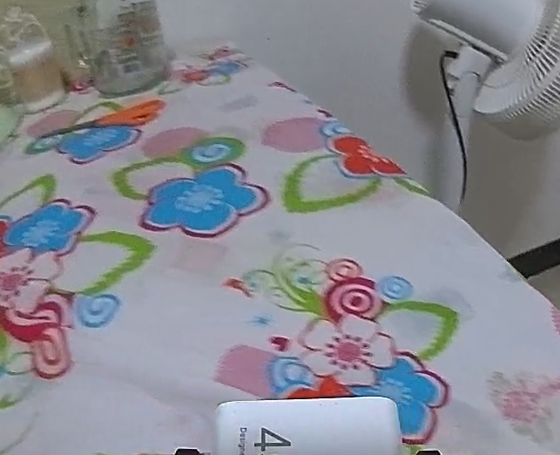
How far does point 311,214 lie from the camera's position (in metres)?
0.31

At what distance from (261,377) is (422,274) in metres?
0.10

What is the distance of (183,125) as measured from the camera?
44.8 cm

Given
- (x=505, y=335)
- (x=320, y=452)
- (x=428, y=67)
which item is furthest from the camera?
(x=428, y=67)

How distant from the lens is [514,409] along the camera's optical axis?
0.19 metres

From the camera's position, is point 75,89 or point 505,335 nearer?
point 505,335

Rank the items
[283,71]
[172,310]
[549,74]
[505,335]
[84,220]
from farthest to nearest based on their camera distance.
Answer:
[283,71], [549,74], [84,220], [172,310], [505,335]

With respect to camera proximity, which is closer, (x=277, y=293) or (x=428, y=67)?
(x=277, y=293)

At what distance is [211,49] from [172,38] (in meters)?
0.07

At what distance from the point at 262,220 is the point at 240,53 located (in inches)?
14.02

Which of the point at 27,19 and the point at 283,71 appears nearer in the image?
the point at 27,19

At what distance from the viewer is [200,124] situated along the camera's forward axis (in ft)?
1.46

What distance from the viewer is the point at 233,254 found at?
0.29 metres

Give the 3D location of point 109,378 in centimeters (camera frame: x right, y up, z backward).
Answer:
(-7.8, -6.6, -22.7)

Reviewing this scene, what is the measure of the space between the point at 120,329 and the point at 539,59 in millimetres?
582

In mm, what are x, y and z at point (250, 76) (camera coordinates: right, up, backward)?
(-31, 155, -532)

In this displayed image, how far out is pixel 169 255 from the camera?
0.30m

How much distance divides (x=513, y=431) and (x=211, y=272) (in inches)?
6.64

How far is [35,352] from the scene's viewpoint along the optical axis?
0.25 meters

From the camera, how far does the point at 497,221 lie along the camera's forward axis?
1.09 meters

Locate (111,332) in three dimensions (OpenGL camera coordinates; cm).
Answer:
(-8.3, -4.9, -25.1)

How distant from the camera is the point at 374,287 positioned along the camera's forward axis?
254mm

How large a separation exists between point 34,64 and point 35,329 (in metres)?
0.40
